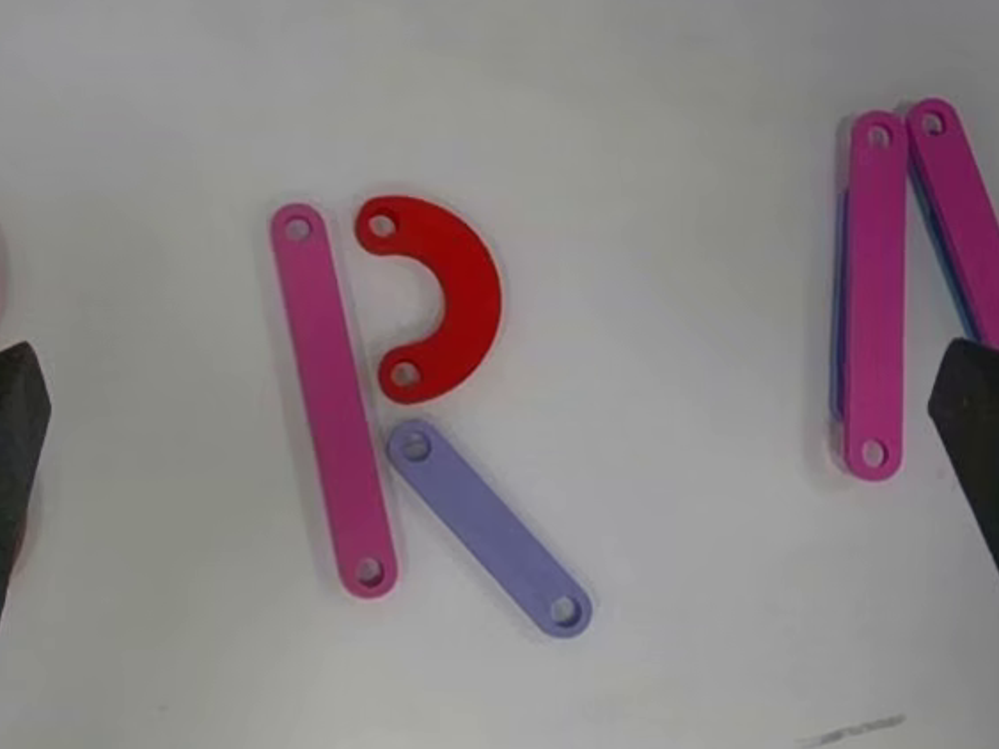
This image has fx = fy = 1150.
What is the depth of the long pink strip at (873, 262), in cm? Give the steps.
Real span ≈ 13.1 cm
Edge pixels: (870, 480), (876, 112)
Span in pixels = sqrt((876 - 870)^2 + (480 - 112)^2) = 368 px
Depth = focal length * real span / span in pixels = 1150 * 13.1 / 368 = 40.9 cm
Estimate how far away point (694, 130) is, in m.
0.403
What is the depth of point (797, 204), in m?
0.404
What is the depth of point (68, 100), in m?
0.375
